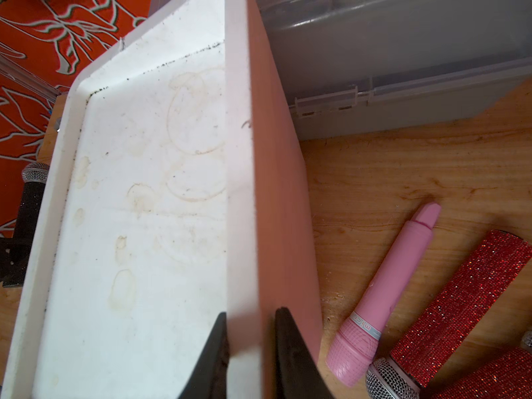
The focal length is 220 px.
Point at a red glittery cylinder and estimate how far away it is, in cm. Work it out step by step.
Position in the image: (484, 275)
Endpoints: (405, 371), (516, 236)
Size in pixels = √((516 - 405)² + (371 - 236)²) = 175 px
True size ≈ 18.1 cm
Depth = focal length · true size / size in pixels = 220 · 18.1 / 175 = 22.8 cm
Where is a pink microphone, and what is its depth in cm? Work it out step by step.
Position in the image: (354, 345)
Endpoints: (338, 378), (423, 205)
Size in pixels = √((423 - 338)² + (378 - 205)²) = 193 px
True size ≈ 22.6 cm
Depth = focal length · true size / size in pixels = 220 · 22.6 / 193 = 25.8 cm
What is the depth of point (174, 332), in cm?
11.9
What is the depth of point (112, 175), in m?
0.169
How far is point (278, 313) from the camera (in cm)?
9.0
